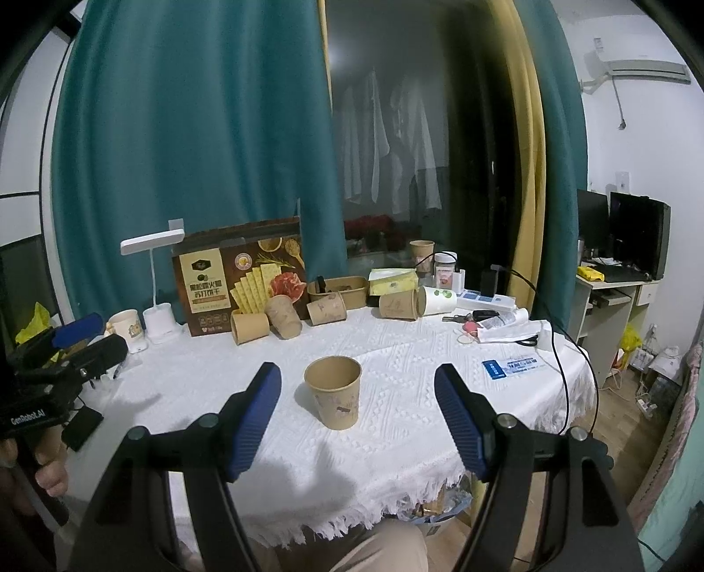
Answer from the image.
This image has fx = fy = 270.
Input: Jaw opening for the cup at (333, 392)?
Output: 2.4 in
